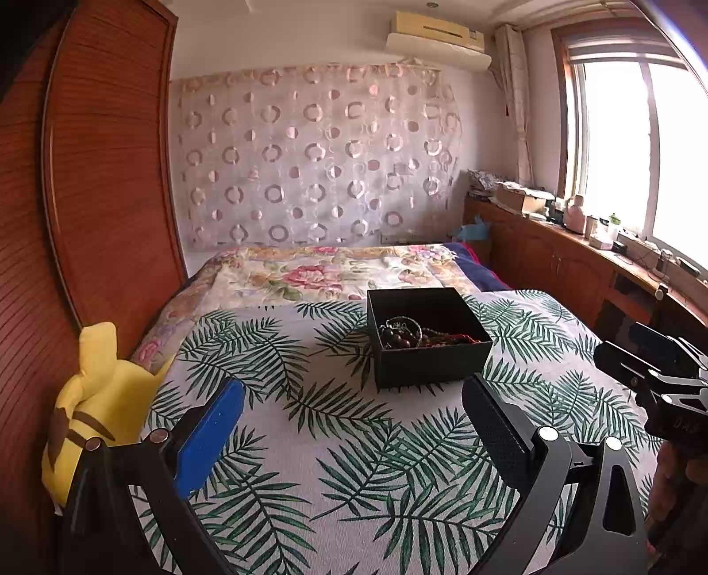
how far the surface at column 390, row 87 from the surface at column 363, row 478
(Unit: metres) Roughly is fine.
Best guess: 2.3 m.
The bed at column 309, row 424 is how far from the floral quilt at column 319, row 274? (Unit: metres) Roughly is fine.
Looks like 1.0 m.
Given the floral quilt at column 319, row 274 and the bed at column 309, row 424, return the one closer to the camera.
The bed sits closer.
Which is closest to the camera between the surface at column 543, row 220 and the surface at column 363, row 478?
The nearer one is the surface at column 363, row 478.
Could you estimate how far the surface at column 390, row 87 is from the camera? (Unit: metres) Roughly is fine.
I'd estimate 1.6 m.
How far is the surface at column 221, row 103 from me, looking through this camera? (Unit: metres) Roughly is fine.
1.5 m or so.
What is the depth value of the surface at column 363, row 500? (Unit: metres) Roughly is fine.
Roughly 0.2 m.
